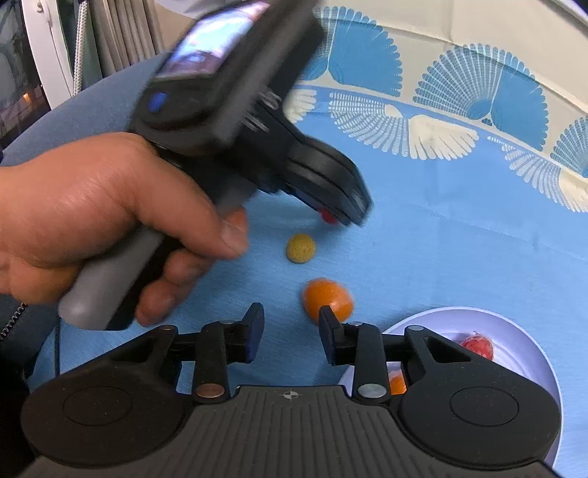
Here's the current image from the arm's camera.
(1) check: width of the yellow-green fruit at <301, 248> < 0.01 m? Yes or no?
Solution: no
(2) quick check: the orange at <321, 291> or the yellow-green fruit at <301, 248> closer to cam?
Solution: the orange
(3) Between the red fruit at <478, 344> and the yellow-green fruit at <301, 248>, what's the distance?
Solution: 0.171 m
(4) what depth is the red fruit at <478, 344> at
Solution: 0.156 m
